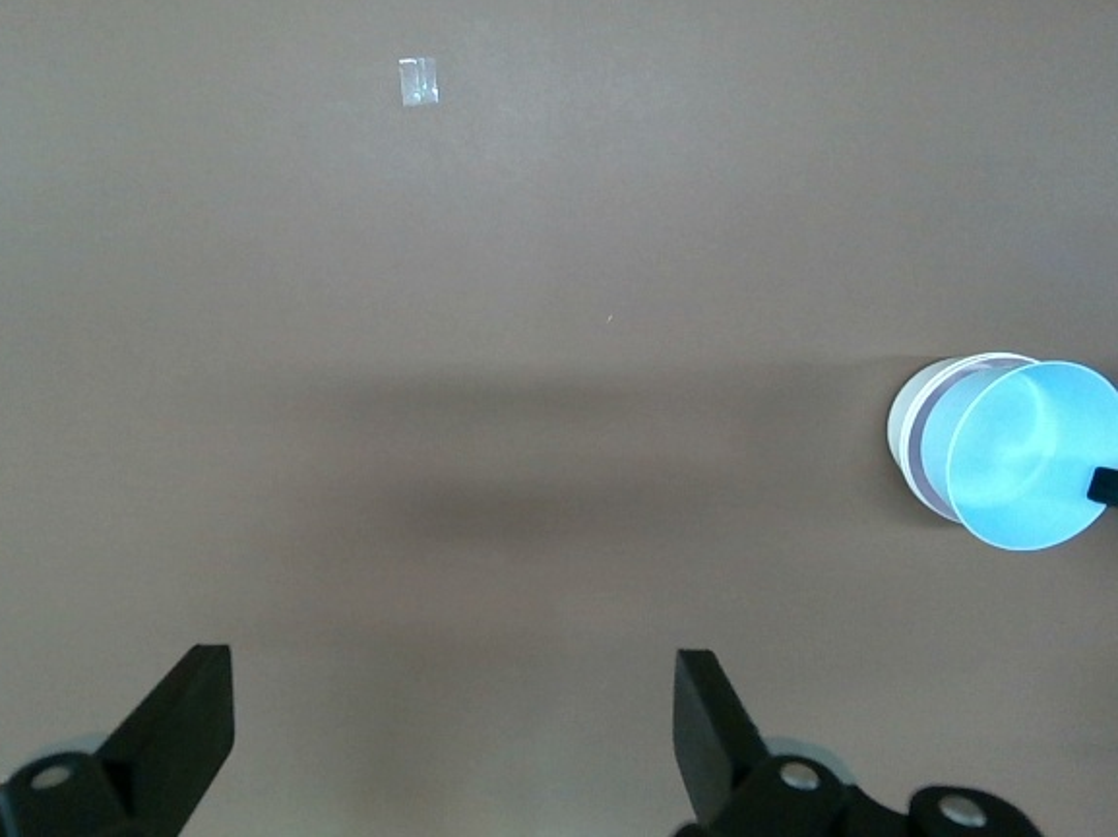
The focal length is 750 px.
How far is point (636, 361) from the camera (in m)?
0.55
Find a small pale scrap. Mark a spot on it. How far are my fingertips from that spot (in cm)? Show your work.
Where the fingertips would meet: pixel (456, 664), depth ~ 16.4 cm
Small pale scrap: pixel (417, 72), depth ~ 50.7 cm
Ahead = object depth - fingertip depth = 50.7 - 16.4 = 34.3 cm
Right of the fingertips ~ -4.8 cm
Down from the fingertips ~ -27.1 cm
Straight-line distance = sqrt(ahead**2 + right**2 + down**2) = sqrt(34.3**2 + (-4.8)**2 + (-27.1)**2) = 44.0 cm
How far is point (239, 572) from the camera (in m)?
0.59
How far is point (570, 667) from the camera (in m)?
0.60
